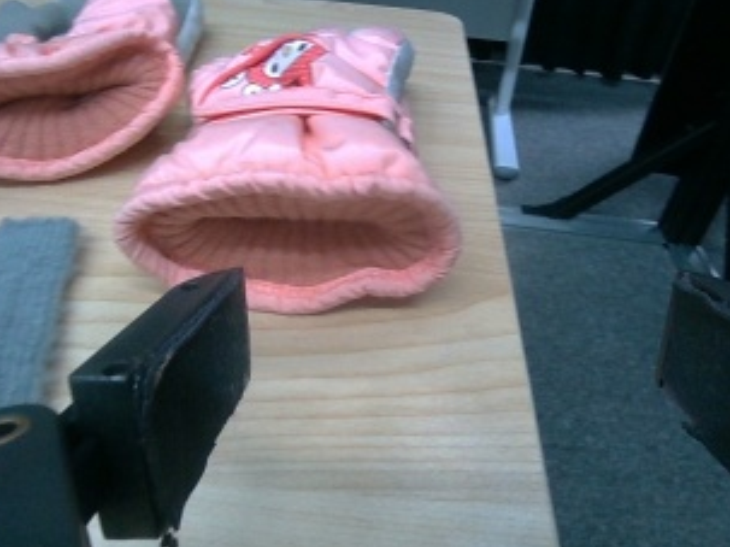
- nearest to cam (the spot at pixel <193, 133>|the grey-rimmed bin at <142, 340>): not visible
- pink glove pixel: <290, 196>
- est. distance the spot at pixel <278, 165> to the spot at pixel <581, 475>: 79.3 cm
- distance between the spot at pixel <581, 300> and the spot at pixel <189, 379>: 108.9 cm
